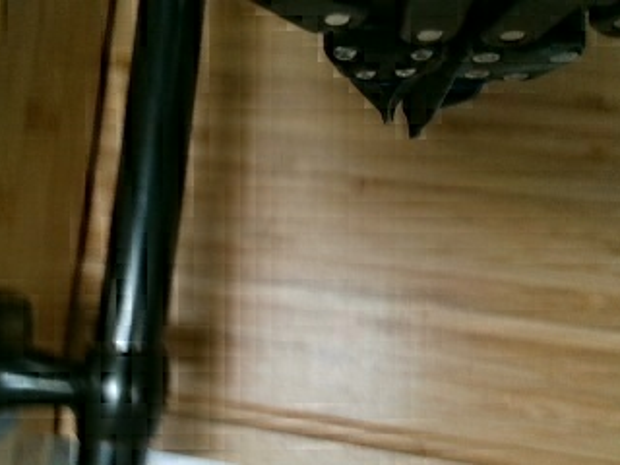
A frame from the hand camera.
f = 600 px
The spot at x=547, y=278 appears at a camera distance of 0.235 m.
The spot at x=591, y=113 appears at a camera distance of 0.240 m.
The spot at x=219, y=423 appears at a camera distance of 0.244 m.
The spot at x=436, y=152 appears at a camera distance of 0.245 m.
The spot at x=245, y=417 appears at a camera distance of 0.243 m.
